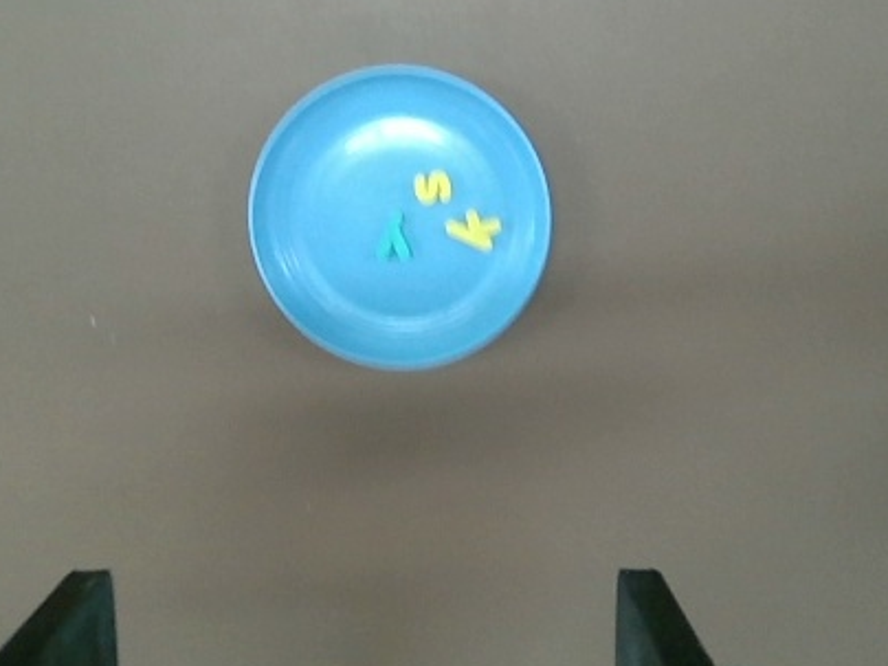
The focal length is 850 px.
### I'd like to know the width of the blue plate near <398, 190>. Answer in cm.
19.7 cm

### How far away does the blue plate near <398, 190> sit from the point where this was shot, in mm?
570 mm

